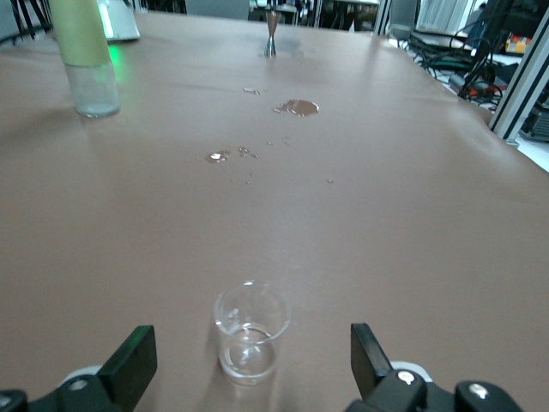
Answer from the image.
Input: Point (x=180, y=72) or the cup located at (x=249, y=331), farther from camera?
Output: point (x=180, y=72)
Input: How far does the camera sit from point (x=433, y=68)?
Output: 114.8 centimetres
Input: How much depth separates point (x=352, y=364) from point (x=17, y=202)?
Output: 22.3 centimetres
